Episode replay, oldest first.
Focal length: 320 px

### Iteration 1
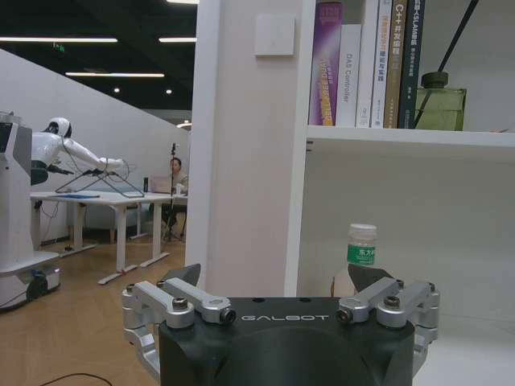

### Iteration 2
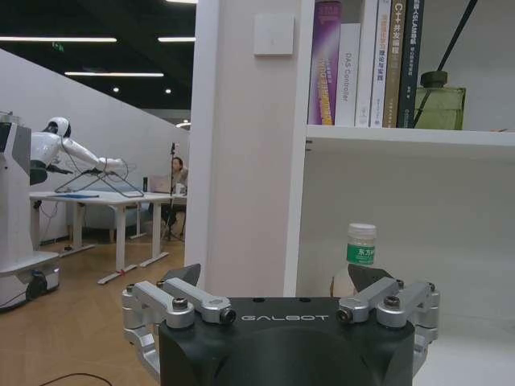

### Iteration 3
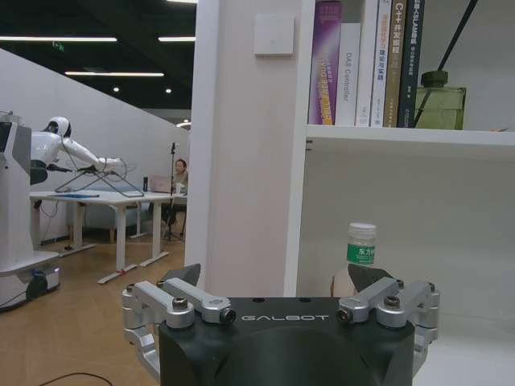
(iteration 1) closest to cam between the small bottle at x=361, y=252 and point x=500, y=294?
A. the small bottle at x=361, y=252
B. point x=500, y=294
A. the small bottle at x=361, y=252
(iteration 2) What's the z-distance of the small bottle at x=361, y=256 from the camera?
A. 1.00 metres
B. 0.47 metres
B. 0.47 metres
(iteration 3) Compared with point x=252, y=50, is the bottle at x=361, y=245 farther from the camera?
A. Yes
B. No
B. No
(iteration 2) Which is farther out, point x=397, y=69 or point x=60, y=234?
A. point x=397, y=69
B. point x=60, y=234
B. point x=60, y=234
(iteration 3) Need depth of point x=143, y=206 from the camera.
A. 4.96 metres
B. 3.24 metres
A. 4.96 metres
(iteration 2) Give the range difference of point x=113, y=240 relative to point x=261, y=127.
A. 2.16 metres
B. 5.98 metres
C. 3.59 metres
C. 3.59 metres
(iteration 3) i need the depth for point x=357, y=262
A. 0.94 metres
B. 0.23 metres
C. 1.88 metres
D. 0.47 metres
D. 0.47 metres
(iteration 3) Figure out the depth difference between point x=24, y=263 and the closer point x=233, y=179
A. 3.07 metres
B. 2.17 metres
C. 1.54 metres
C. 1.54 metres
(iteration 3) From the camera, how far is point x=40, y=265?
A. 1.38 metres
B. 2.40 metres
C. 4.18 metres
B. 2.40 metres
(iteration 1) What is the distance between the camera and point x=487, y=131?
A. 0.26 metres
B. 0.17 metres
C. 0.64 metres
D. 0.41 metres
C. 0.64 metres
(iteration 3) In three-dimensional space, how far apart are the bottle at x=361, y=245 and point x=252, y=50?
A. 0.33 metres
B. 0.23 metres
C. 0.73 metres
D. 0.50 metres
D. 0.50 metres
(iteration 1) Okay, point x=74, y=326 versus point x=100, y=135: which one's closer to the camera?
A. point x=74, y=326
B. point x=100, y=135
A. point x=74, y=326
